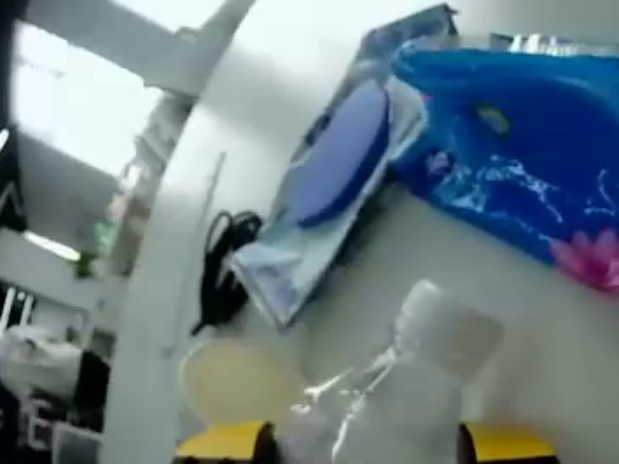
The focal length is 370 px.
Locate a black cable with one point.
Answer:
(222, 267)

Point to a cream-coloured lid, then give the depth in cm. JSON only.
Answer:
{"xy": [238, 375], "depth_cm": 17.1}

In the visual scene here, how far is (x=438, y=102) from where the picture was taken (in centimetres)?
14.3

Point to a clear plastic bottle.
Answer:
(373, 445)

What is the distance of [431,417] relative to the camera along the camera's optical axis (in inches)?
3.67

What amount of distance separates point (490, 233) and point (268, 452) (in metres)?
0.110

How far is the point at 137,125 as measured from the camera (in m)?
3.376

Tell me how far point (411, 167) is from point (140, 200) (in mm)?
3377

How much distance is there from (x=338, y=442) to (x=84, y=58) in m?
3.703

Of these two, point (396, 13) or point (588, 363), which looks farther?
point (396, 13)

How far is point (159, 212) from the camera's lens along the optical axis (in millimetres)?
860

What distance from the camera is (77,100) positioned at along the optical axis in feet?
10.097

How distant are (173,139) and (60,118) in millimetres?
2261

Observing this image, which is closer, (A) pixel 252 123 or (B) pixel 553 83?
(B) pixel 553 83

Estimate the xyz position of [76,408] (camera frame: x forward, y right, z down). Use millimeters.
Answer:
(1938, -1632, 1112)

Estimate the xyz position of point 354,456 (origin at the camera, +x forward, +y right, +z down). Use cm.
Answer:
(9.4, 1.1, 6.5)

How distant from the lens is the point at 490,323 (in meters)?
0.096

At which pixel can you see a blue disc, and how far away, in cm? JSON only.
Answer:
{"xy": [338, 175], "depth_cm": 21.7}

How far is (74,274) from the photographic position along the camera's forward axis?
3075 mm

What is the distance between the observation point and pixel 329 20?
1.404ft

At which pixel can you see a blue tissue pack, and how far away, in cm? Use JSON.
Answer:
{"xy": [565, 165], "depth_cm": 9.9}

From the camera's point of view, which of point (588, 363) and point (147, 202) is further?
point (147, 202)
